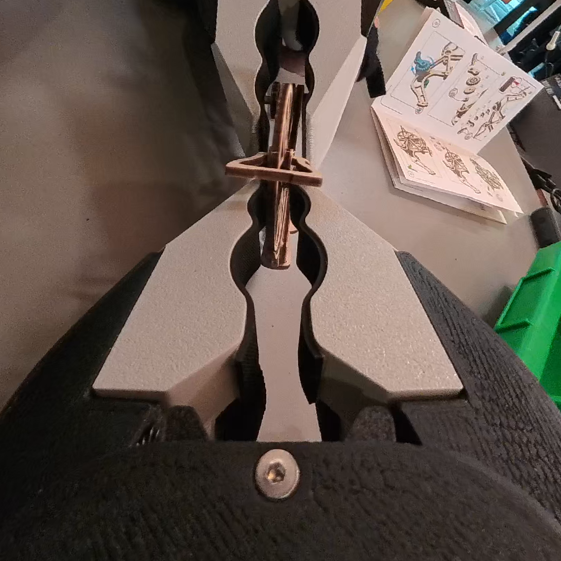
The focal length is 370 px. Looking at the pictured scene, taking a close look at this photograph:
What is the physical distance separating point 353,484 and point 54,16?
0.785 ft

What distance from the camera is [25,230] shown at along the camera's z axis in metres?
0.140

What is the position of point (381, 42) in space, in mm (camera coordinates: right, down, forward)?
(115, -274, 385)

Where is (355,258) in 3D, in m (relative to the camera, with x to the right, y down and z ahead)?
(0.019, -0.007, 0.094)

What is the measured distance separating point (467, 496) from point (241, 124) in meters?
0.143

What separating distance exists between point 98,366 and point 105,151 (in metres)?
0.130

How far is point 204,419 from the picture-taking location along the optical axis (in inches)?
3.07

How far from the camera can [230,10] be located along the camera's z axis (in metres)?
0.149

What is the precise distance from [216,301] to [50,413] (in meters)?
0.034

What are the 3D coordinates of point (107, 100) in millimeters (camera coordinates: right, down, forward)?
(-88, -92, 175)

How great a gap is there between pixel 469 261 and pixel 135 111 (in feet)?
0.885

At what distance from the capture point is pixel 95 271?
0.149 meters

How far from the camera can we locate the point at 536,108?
1.916ft

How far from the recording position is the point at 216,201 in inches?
7.50

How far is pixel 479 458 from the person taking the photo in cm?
6.1

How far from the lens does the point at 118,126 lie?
17.4 cm

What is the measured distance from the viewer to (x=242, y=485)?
2.16 inches
